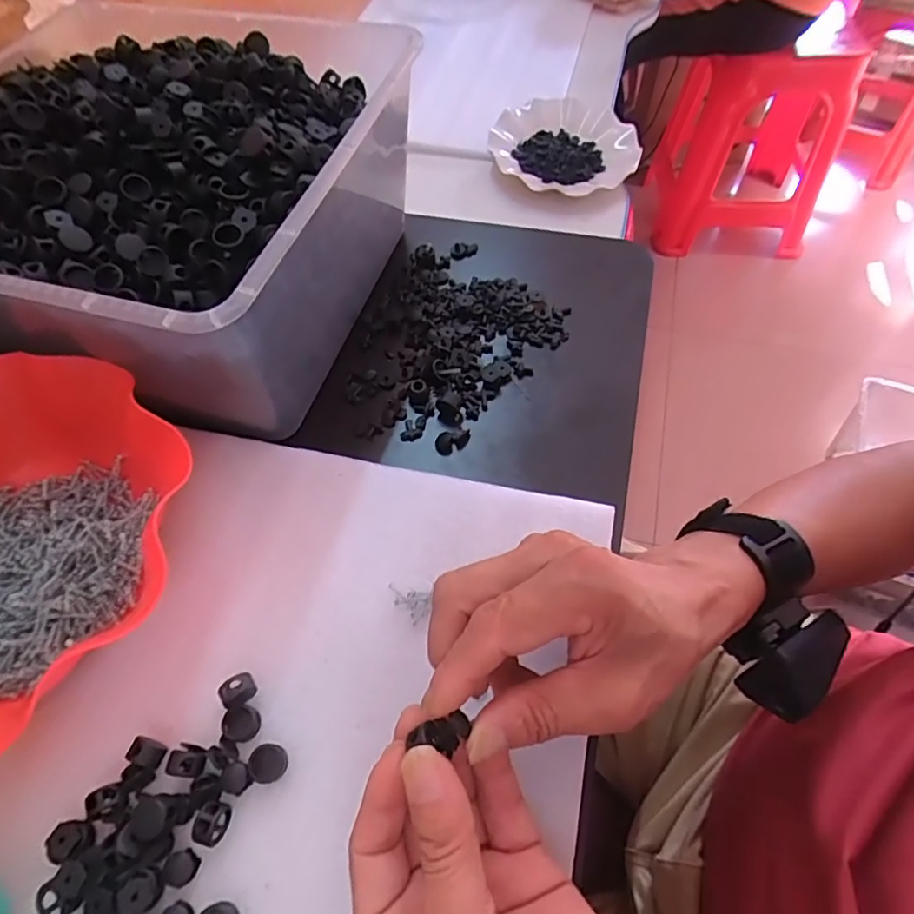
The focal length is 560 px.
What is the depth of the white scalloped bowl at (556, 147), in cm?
69.0
